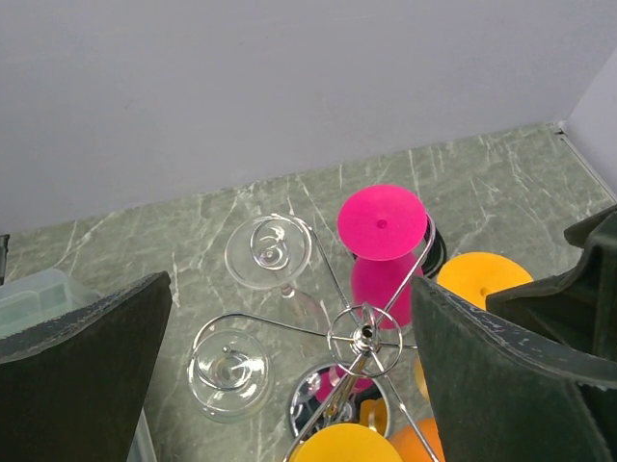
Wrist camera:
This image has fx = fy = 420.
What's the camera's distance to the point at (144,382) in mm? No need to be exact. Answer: Approximately 127 mm.
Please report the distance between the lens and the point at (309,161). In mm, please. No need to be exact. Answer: It's about 816 mm away.
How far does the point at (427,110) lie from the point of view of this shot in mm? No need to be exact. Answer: The camera is 792 mm from the point at (427,110).
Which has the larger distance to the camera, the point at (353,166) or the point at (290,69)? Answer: The point at (353,166) lies farther out.
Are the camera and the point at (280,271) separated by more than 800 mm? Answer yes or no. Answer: no
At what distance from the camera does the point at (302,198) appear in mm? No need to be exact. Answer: Looks like 791 mm.
